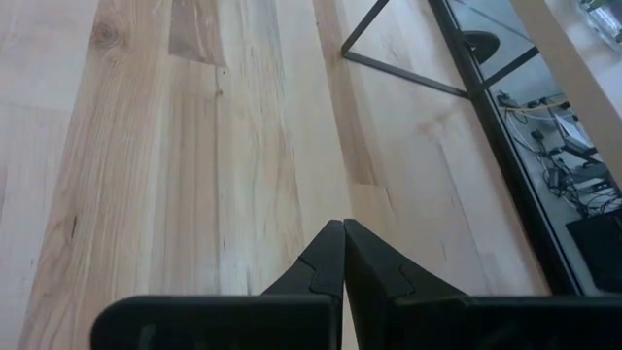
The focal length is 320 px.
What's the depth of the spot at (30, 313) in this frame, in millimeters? I'd estimate 127 millimeters.
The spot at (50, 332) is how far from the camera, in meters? It's 0.128 meters away.
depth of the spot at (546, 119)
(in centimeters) 286.8 centimeters.
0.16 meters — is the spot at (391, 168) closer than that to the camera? nope
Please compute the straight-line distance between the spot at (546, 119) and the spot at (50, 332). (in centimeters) 360.3 centimeters or so.
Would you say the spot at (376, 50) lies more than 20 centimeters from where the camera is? yep
